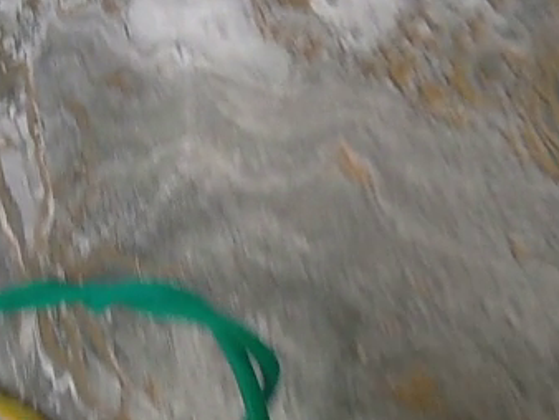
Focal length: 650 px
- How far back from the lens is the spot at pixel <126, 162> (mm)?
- 132 millimeters.
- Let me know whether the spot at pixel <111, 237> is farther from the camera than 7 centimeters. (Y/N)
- Y.
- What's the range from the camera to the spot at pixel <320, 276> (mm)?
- 111 millimeters.
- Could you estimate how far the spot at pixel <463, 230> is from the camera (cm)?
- 10 centimeters.
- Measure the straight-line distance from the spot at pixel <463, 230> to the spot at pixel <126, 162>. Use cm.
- 7 centimeters.
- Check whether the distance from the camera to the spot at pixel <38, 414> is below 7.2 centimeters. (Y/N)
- N.
